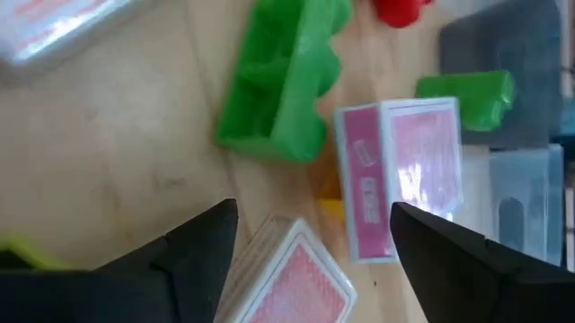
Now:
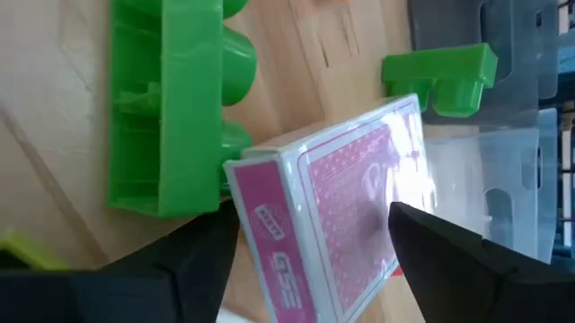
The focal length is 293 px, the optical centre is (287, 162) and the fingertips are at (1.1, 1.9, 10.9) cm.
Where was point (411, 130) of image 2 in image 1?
[450, 122]
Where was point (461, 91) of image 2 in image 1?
[484, 108]
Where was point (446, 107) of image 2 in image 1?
[472, 121]
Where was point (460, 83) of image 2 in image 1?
[484, 101]
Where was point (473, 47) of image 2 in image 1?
[496, 72]
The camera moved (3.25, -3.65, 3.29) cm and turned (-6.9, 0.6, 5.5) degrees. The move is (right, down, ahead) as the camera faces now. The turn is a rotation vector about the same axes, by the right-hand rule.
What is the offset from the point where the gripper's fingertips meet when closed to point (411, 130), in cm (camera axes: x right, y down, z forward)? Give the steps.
Match in image 1: (450, 122)
Lens distortion: small
Without the rotation = (450, 122) rotated by (6.9, -0.6, -5.5) degrees = (444, 70)
Parallax in y = 70 − 130 = -60 px
Pixels from centre = 70 − 162 = -92 px
Depth = (focal length × move down − pixels from centre × move ahead) ÷ parallax = (293 × (-3.65) − (-92) × 3.29) ÷ (-60) = (-1069.45 − (-302.68)) ÷ (-60) = -766.77 ÷ (-60) = 12.8 cm
Right of the camera = (x − centre x) × depth ÷ focal length = (411 − 287) × 12.8 ÷ 293 = 5.4 cm
Down from the camera = (y − centre y) × depth ÷ focal length = (130 − 162) × 12.8 ÷ 293 = -1.4 cm
From the fingertips = (right, down, depth) − fingertips = (5.4, -1.4, 12.8) − (1.1, 1.9, 10.9) = (4.3, -3.3, 1.9) cm
Is that point where the fingertips would close? no
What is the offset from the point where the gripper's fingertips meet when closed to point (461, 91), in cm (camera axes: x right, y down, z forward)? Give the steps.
Match in image 1: (484, 108)
Lens distortion: small
Without the rotation = (484, 108) rotated by (6.9, -0.6, -5.5) degrees = (478, 52)
Parallax in y = 52 − 91 = -39 px
Pixels from centre = 52 − 162 = -110 px
Depth = (focal length × move down − pixels from centre × move ahead) ÷ parallax = (293 × (-3.65) − (-110) × 3.29) ÷ (-39) = (-1069.45 − (-361.9)) ÷ (-39) = -707.55 ÷ (-39) = 18.1 cm
Right of the camera = (x − centre x) × depth ÷ focal length = (461 − 287) × 18.1 ÷ 293 = 10.7 cm
Down from the camera = (y − centre y) × depth ÷ focal length = (91 − 162) × 18.1 ÷ 293 = -4.4 cm
From the fingertips = (right, down, depth) − fingertips = (10.7, -4.4, 18.1) − (1.1, 1.9, 10.9) = (9.6, -6.3, 7.2) cm
Is that point where the fingertips would close? no
